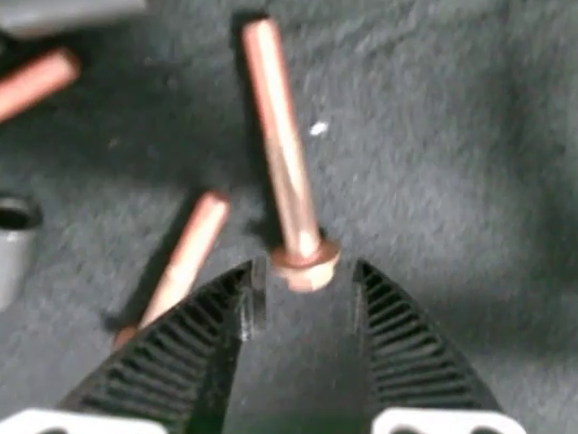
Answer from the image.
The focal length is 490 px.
What's the depth to the copper bolt located at 285,162? 12.6 centimeters
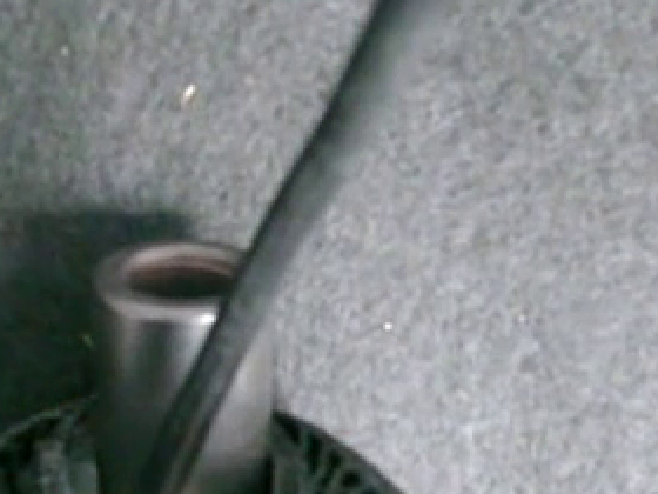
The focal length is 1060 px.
What's the depth to the dark grey sleeve located at 160,349? 10.5 centimeters
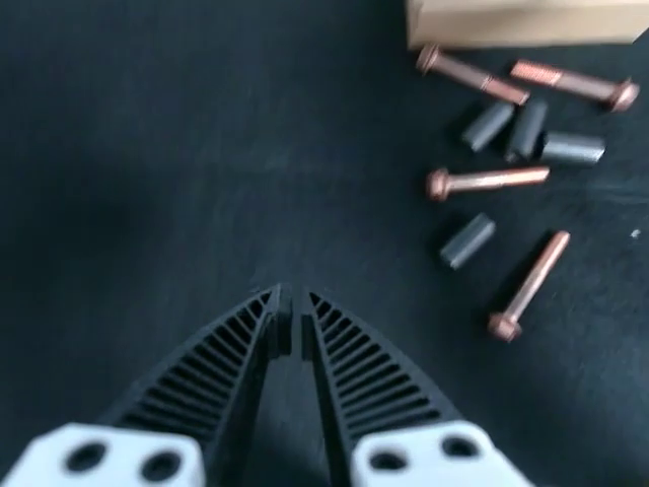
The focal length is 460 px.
What's the depth to the bolts located at 487,182? 27.7 centimeters
